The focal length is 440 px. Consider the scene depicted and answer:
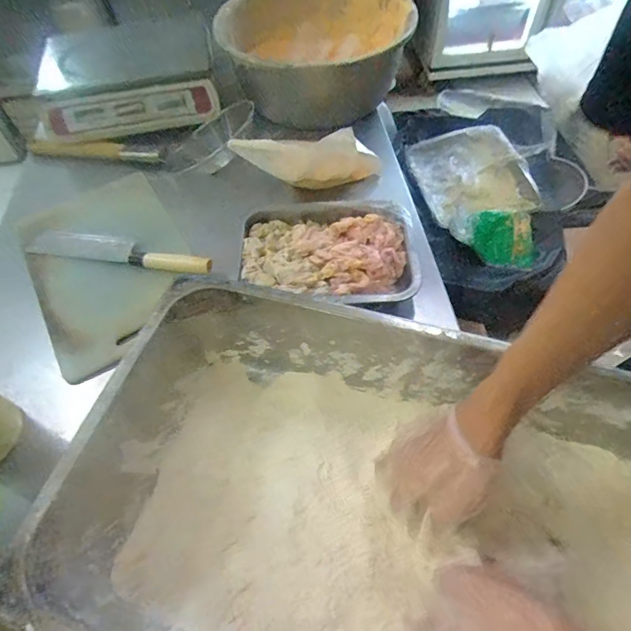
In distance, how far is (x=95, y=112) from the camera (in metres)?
0.80

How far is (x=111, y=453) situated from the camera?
41.6cm

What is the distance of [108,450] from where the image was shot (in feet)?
1.34

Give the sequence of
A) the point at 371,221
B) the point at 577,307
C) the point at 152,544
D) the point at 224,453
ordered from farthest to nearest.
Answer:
1. the point at 371,221
2. the point at 224,453
3. the point at 152,544
4. the point at 577,307

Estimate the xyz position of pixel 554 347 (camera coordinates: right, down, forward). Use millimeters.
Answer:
(188, 25, 347)

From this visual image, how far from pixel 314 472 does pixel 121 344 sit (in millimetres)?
310

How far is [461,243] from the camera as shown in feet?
3.42

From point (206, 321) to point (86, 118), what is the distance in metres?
0.56

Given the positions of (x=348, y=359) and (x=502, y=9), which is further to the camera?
(x=502, y=9)

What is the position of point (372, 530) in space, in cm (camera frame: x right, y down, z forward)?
(5.8, 22.0, 45.3)

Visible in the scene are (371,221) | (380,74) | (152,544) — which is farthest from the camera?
(380,74)

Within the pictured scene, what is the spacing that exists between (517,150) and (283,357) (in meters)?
1.02

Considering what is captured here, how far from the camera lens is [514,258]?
1.06 m

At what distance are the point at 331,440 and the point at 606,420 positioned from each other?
0.28 meters

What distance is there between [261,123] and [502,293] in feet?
2.12

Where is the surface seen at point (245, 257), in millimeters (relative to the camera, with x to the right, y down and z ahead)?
(-98, -82, 622)

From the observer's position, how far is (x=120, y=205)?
75.2cm

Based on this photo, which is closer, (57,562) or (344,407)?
(57,562)

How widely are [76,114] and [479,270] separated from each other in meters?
0.89

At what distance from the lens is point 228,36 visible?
787 millimetres

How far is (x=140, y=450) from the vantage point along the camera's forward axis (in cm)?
45.4

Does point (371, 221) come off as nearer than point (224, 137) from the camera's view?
Yes

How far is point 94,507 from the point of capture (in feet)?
1.32
